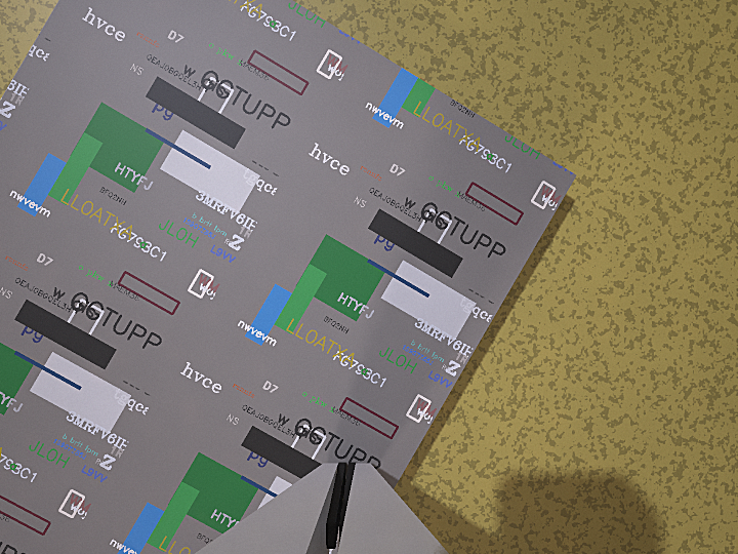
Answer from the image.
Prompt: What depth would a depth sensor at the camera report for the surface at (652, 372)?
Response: Roughly 161mm.

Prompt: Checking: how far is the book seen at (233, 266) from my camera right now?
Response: Roughly 141mm.

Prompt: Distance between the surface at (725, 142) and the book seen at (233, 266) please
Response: Roughly 178mm.

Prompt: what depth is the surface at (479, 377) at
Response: Roughly 158mm.

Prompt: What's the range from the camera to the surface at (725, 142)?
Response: Roughly 160mm.

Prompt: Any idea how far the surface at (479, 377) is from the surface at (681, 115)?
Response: Roughly 118mm.

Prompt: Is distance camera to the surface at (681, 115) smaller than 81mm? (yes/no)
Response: No.

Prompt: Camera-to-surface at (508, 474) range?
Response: Roughly 159mm.

